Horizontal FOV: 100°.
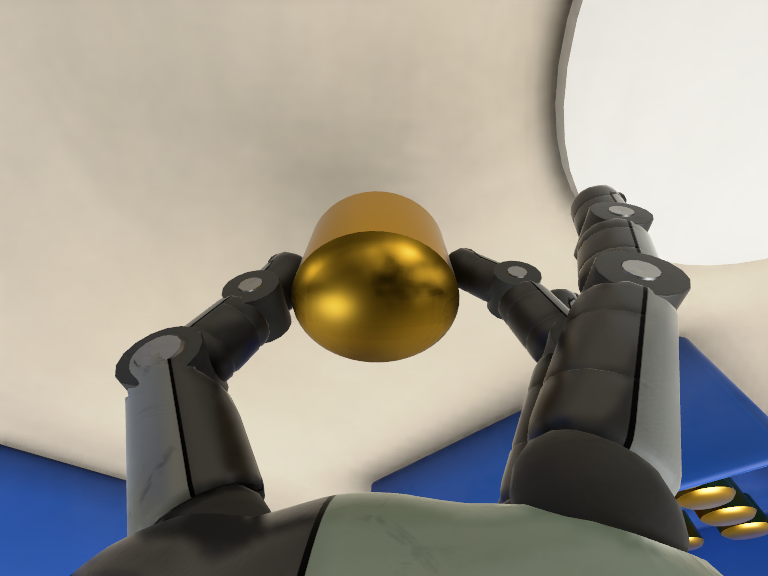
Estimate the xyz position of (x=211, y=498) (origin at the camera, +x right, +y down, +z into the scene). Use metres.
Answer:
(-0.031, 0.038, 0.058)

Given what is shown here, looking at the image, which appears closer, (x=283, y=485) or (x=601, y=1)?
(x=601, y=1)

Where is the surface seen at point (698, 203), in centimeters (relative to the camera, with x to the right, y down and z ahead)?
(18.3, -4.9, 18.6)

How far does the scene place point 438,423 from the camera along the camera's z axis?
35.6 cm

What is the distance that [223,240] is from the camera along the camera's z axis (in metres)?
0.221

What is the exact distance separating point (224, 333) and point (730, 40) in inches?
9.46

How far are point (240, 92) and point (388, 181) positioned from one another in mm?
91

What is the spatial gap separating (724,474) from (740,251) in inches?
5.63

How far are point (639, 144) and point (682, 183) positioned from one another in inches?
1.55

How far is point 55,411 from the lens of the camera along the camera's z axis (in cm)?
34.7

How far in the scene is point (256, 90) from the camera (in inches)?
6.62

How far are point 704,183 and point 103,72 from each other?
328mm

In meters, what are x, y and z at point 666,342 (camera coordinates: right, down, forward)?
(0.048, 0.009, 0.054)

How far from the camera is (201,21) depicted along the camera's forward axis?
15.2cm

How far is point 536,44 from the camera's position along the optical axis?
0.156 meters

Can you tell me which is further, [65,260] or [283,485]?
[283,485]

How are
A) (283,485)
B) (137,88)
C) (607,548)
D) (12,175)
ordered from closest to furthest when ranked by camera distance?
(607,548) → (137,88) → (12,175) → (283,485)

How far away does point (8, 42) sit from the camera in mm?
157

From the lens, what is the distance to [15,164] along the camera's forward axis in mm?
192

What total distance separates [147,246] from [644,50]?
304 mm

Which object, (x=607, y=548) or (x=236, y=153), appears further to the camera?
(x=236, y=153)

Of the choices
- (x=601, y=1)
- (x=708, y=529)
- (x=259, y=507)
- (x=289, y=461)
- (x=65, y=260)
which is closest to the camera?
(x=259, y=507)

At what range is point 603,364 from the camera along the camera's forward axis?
5.0 cm
